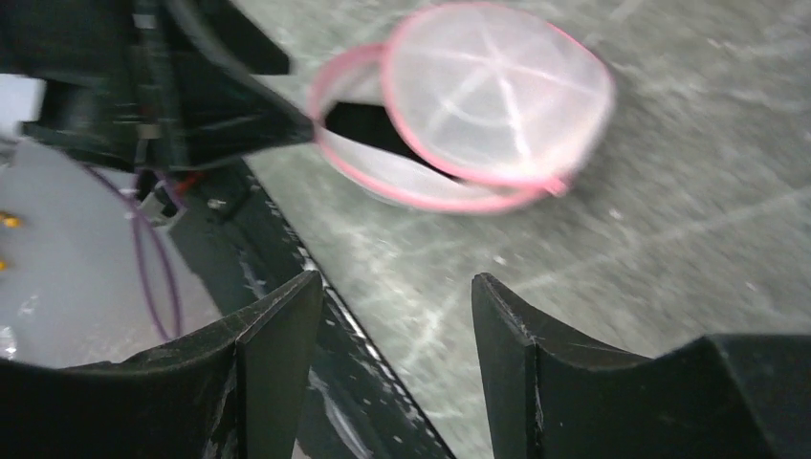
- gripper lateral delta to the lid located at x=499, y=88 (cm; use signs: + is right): 6.0
